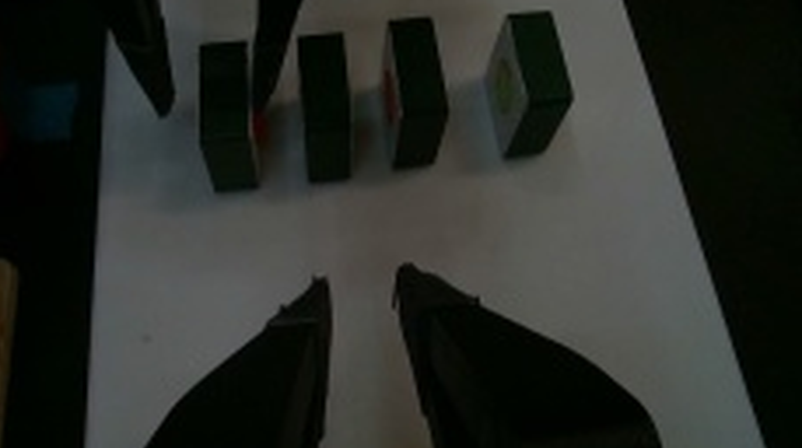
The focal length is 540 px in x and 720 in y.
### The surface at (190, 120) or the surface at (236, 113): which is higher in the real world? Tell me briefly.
It's the surface at (236, 113).

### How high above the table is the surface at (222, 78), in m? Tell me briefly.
Its height is 0.032 m.

